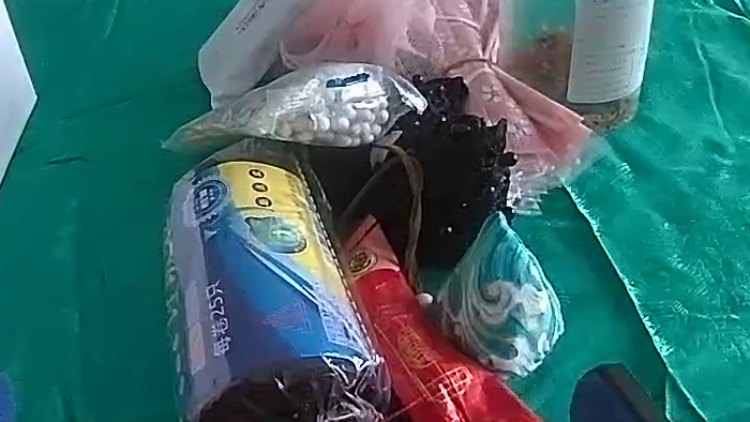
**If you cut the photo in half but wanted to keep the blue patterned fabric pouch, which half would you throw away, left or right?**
Left.

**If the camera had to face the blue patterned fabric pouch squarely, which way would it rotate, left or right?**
Right.

